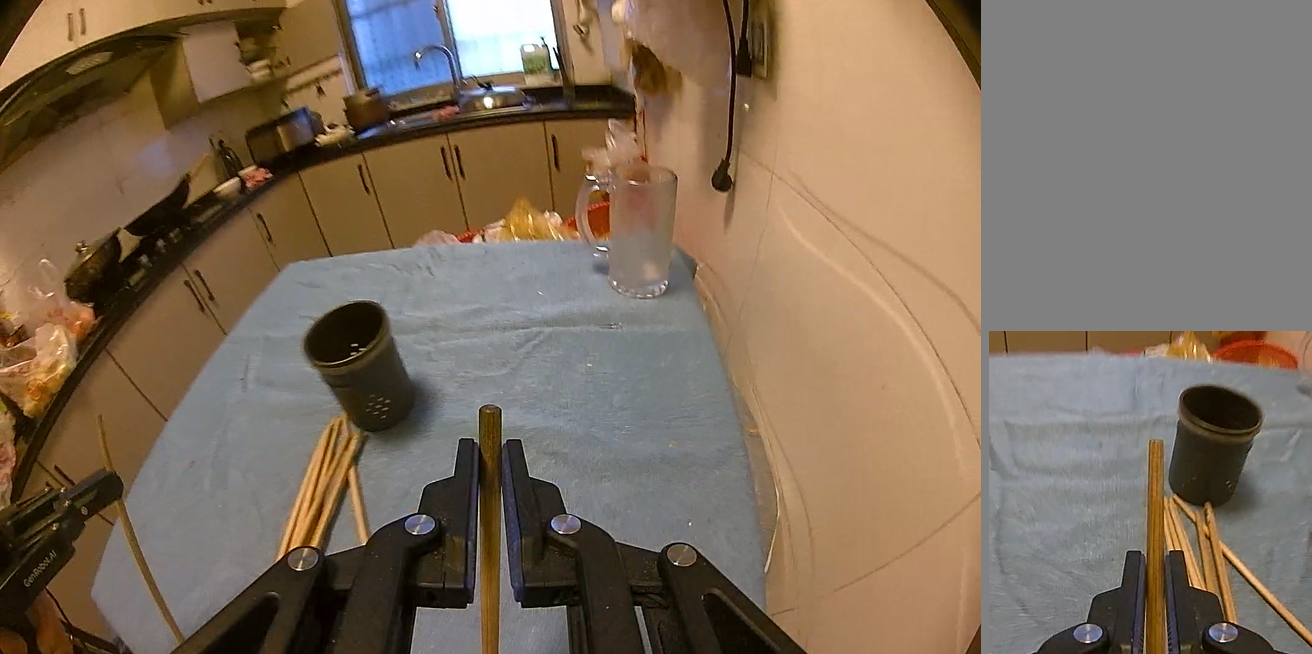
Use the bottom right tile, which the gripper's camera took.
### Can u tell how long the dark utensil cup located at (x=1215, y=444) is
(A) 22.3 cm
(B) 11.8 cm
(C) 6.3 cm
B

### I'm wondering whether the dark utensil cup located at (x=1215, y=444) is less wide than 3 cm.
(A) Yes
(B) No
B

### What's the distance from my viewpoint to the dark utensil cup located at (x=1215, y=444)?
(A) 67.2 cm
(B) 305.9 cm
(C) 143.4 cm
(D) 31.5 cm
D

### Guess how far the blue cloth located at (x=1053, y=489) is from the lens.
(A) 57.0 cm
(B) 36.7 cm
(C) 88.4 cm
B

